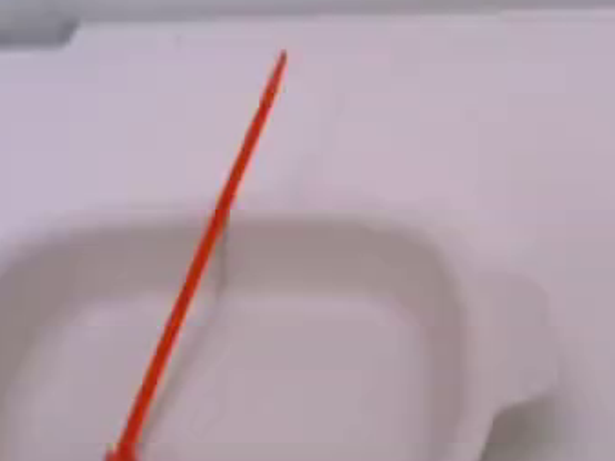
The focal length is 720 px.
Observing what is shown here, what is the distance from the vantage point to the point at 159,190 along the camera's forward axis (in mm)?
381

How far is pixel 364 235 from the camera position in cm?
29.1

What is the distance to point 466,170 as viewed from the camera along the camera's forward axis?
37.1 centimetres

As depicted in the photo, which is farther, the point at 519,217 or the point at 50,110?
the point at 50,110

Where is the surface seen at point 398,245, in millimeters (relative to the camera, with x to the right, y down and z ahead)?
(37, 6, 288)

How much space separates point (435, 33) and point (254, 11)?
0.139 m

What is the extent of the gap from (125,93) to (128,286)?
0.181m

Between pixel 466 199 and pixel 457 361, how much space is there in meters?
0.125

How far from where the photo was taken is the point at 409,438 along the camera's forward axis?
251mm

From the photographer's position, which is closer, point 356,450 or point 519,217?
point 356,450

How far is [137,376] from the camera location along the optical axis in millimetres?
289

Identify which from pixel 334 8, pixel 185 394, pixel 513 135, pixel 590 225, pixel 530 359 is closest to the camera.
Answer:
pixel 530 359

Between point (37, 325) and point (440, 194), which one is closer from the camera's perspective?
point (37, 325)

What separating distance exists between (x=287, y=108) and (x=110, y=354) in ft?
0.631

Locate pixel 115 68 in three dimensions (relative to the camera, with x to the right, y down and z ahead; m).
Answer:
(-0.122, -0.104, 0.486)

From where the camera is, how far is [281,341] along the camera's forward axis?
0.295m

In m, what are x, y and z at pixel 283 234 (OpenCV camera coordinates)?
(-0.009, 0.002, 0.301)

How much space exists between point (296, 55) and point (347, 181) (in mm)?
141

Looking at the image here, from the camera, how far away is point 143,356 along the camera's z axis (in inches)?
11.68

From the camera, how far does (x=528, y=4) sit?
20.45 inches

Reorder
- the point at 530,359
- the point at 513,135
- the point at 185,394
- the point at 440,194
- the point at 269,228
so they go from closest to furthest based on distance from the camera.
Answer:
the point at 530,359, the point at 185,394, the point at 269,228, the point at 440,194, the point at 513,135

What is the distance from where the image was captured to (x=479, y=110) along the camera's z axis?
1.351 feet

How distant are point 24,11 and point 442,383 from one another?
0.448 metres
